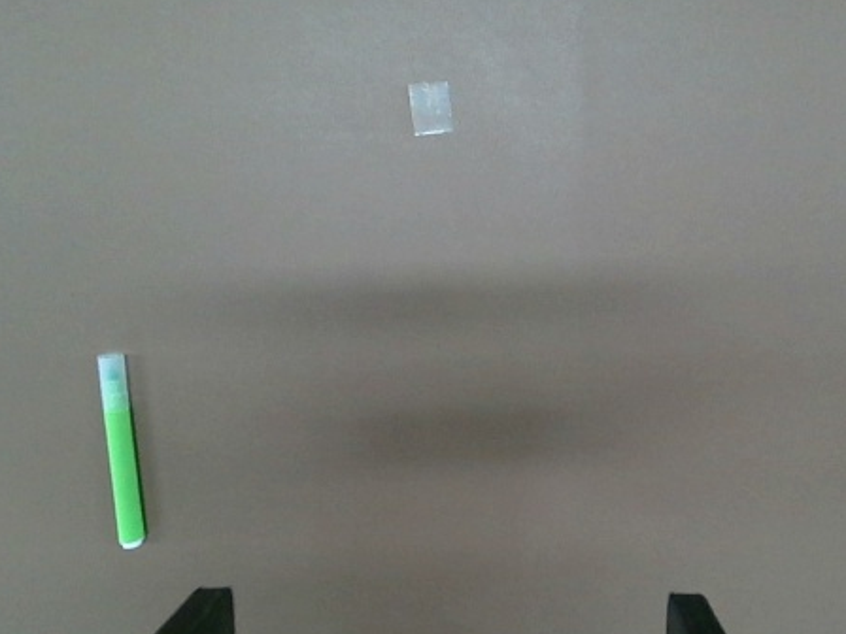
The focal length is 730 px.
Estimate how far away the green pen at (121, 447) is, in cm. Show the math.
Real size: about 13.4 cm
Edges: (110, 353), (134, 548)
Size in the image = sqrt((134 - 110)^2 + (548 - 353)^2) = 196 px
Distance = focal length * real size / size in the image = 730 * 13.4 / 196 = 49.9 cm
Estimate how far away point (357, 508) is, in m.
0.495
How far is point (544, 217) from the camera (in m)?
0.458
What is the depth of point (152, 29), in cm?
42.3
